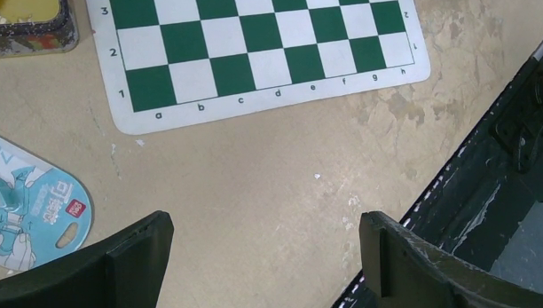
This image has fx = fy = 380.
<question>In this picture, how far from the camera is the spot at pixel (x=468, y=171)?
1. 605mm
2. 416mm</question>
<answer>2. 416mm</answer>
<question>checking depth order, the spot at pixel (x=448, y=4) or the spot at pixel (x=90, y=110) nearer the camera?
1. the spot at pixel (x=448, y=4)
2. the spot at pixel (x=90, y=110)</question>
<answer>2. the spot at pixel (x=90, y=110)</answer>
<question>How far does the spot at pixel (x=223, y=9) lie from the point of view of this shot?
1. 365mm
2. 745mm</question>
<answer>1. 365mm</answer>
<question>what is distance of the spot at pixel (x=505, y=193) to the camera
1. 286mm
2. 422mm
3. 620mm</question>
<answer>2. 422mm</answer>
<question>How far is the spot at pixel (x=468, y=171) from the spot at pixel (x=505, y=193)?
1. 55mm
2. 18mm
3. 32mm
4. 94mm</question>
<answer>1. 55mm</answer>
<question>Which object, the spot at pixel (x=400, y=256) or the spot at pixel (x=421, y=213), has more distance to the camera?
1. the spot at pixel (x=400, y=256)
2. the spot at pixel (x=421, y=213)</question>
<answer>2. the spot at pixel (x=421, y=213)</answer>
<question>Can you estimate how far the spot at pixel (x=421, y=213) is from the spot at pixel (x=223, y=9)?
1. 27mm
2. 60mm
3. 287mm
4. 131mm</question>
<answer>3. 287mm</answer>
